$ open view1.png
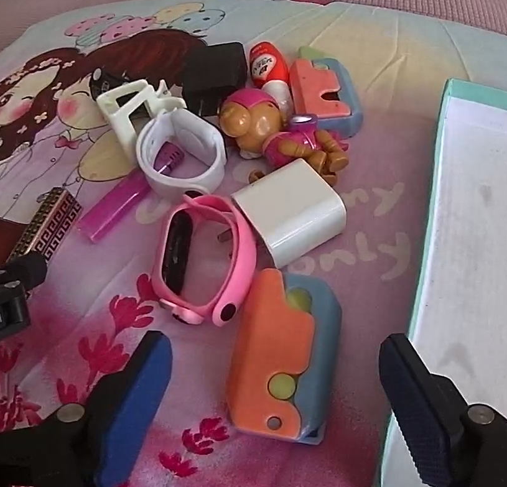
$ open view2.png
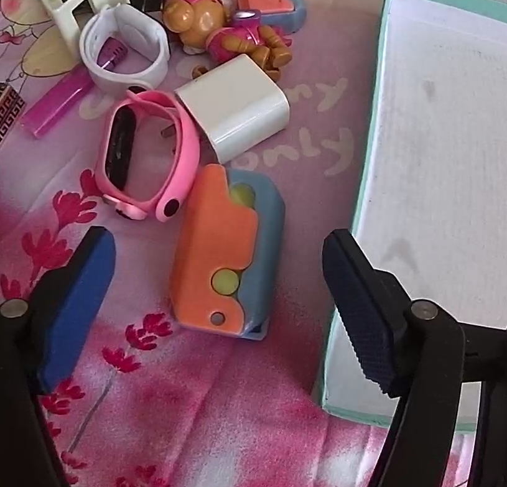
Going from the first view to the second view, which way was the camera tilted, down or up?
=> down
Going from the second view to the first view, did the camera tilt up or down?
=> up
